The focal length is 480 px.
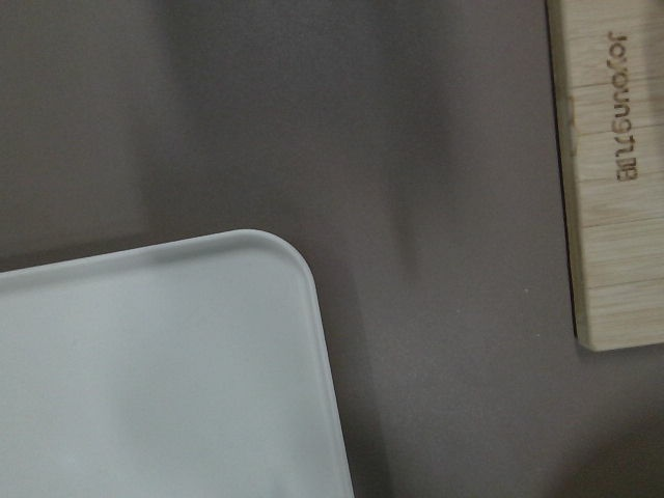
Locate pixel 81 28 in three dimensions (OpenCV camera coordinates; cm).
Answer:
(-12.8, -11.1, 24.3)

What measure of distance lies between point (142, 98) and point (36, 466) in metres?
0.213

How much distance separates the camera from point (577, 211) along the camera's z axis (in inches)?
9.27

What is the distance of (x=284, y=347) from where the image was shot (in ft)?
0.846

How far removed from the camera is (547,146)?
0.245m

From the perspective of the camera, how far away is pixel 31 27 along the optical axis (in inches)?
9.58

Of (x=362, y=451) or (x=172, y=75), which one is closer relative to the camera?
(x=172, y=75)

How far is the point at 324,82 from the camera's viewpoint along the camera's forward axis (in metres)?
0.244

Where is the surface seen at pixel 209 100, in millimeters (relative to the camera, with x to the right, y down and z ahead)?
(-64, -76, 246)

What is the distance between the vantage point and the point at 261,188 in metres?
0.251

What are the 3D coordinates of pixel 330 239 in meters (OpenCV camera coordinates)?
(-0.002, -0.004, 0.253)

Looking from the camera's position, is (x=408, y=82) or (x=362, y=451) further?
(x=362, y=451)

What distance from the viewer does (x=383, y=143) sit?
0.247 metres

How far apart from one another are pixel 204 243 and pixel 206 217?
0.014m

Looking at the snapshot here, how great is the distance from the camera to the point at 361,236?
9.95 inches

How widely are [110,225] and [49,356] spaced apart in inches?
3.17

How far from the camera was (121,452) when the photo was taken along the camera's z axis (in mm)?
267

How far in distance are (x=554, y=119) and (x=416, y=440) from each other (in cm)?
18.5

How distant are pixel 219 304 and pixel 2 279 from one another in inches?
4.60

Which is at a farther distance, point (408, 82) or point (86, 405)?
point (86, 405)

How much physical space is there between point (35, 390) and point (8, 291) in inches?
2.24
